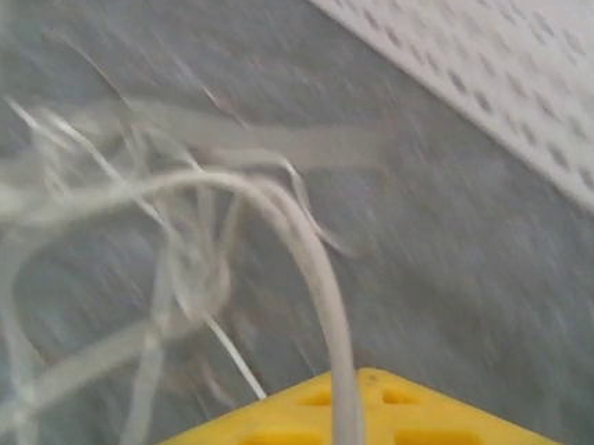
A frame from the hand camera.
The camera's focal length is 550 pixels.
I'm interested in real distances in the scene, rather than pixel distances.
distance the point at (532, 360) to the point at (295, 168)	9.2 centimeters
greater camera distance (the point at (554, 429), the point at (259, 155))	the point at (259, 155)
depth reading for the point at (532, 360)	14.5 centimeters
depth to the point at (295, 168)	17.9 centimeters
